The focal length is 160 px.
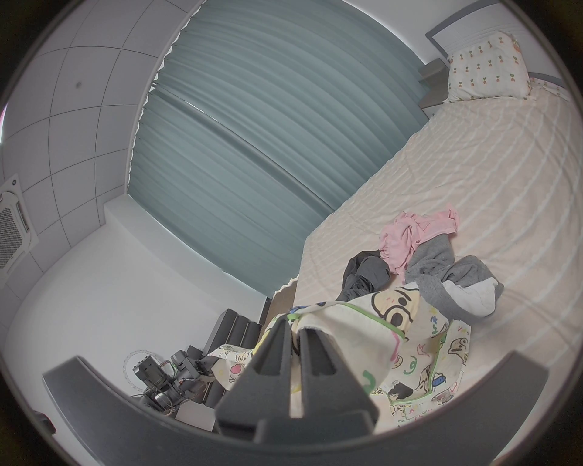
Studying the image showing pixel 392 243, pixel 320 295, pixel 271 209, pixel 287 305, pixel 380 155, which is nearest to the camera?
pixel 392 243

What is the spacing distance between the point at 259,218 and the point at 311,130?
3.339 feet

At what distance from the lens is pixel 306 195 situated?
1457 mm

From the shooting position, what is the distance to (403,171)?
73.2cm

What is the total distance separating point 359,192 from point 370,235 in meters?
0.500

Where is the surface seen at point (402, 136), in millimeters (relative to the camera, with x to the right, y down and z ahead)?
(977, -843, 1059)

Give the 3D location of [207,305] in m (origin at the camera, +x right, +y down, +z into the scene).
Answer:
(-1.174, 1.022, 1.934)

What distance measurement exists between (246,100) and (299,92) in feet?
1.521

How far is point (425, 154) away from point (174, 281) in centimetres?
278.5

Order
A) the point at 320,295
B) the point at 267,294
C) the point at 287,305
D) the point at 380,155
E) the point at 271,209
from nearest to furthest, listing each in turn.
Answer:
1. the point at 320,295
2. the point at 380,155
3. the point at 271,209
4. the point at 287,305
5. the point at 267,294

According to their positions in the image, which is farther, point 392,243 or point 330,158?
point 330,158

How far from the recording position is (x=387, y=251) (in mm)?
458

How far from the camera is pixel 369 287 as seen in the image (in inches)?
17.61

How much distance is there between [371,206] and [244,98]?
1365mm

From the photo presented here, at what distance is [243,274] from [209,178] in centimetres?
135.4

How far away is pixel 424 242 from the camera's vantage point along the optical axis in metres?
0.353

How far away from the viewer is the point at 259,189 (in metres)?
1.514

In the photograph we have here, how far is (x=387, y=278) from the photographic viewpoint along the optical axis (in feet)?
1.410

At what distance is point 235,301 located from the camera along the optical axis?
198.8cm

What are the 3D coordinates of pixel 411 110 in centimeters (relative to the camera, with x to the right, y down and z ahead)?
(104.6, -106.7, 92.6)

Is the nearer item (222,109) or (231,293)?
(222,109)

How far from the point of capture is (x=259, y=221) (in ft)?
5.610

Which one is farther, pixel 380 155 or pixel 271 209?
pixel 271 209
